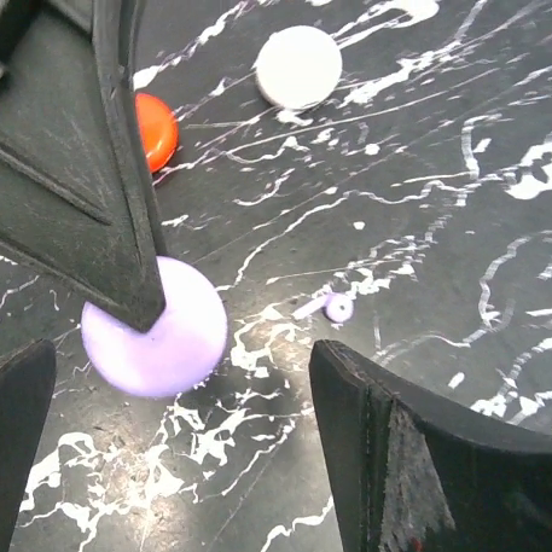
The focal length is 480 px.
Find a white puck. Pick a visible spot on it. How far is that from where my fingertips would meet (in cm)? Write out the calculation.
Where the fingertips would meet: pixel (182, 348), depth ~ 14.9 cm
White puck: pixel (300, 59), depth ~ 28.1 cm
Forward = object depth - fingertip depth = 28.1 - 14.9 = 13.2 cm
Right of the fingertips ~ 6.3 cm
Down from the fingertips ~ -15.6 cm
Total distance = sqrt(forward**2 + right**2 + down**2) = sqrt(13.2**2 + 6.3**2 + (-15.6)**2) = 21.4 cm
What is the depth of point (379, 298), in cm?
27.2
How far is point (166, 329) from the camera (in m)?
0.156
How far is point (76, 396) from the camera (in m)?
0.277
